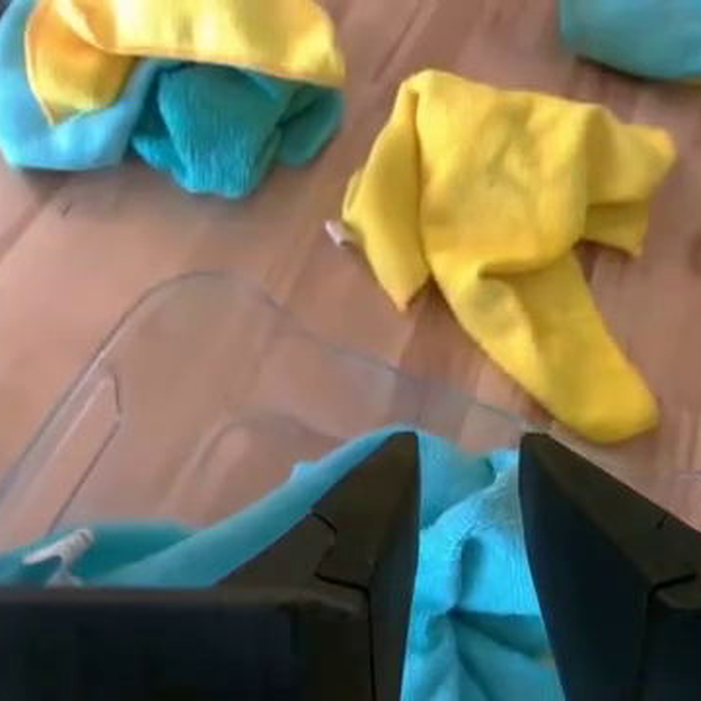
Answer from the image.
In gripper coordinates, the offset from the fingertips to the yellow towel at (507, 174) is 40 millimetres to the right, 30 millimetres up and 281 millimetres forward.
Measured at the fingertips, my distance to the teal towel at (663, 39) is 449 millimetres.
